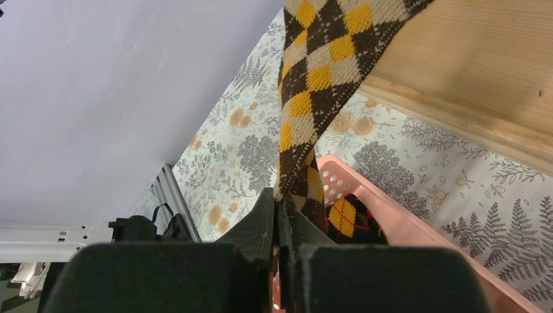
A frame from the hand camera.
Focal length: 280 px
The depth at pixel <247, 182> is 52.8 centimeters.
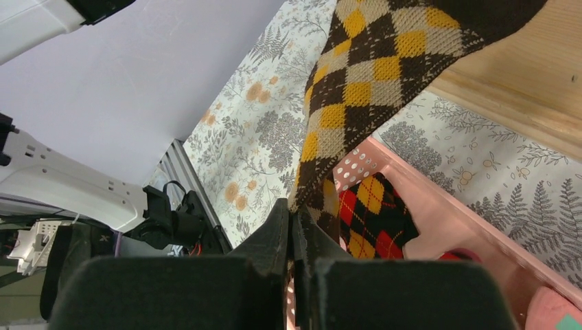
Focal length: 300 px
The depth at pixel <180, 78> is 71.0 centimeters.
